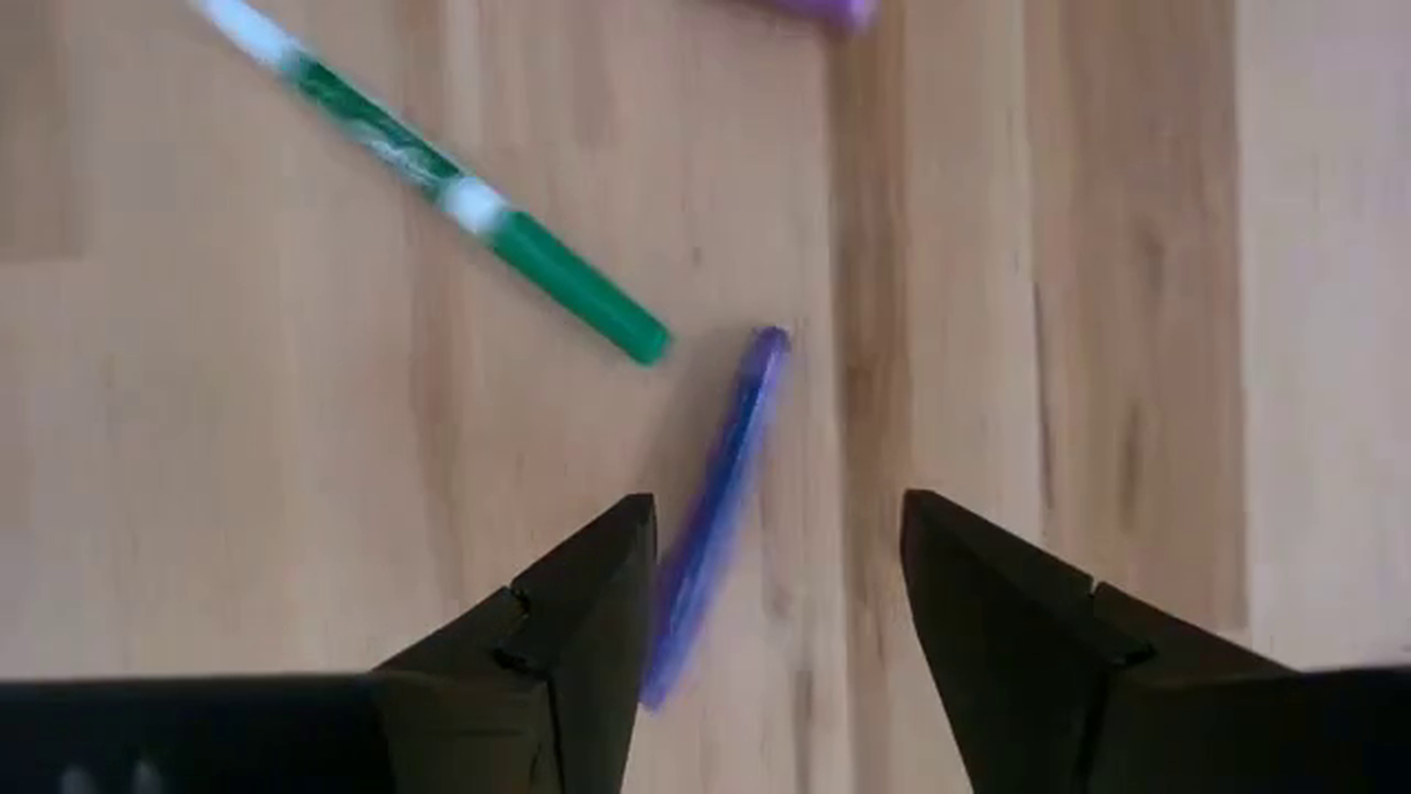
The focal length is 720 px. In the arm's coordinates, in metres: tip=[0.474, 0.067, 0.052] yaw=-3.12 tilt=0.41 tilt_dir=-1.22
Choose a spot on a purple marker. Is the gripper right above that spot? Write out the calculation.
Purple marker: at (693, 565)
Going straight down, the gripper lands at: (800, 485)
Gap right in the image ≈ -0.024 m
Gap up in the image ≈ -0.018 m
Image right, in the arm's axes = (cos(yaw), sin(yaw)) = (cos(-3.12), sin(-3.12)) = (-1.000, -0.022)
Image up, in the arm's axes = (-sin(yaw), cos(yaw)) = (0.022, -1.000)
Move = gap right · image right + gap up · image up = -0.024 · (-1.000, -0.022) + (-0.018) · (0.022, -1.000) = (0.024, 0.019) m
New position = tip + move = (0.474, 0.067) + (0.024, 0.019) = (0.498, 0.086) m
Length of the move = √(0.024² + 0.019²) = 0.031 m
Lined up (within 0.02 m)? 0.031 ≥ 0.02, so no
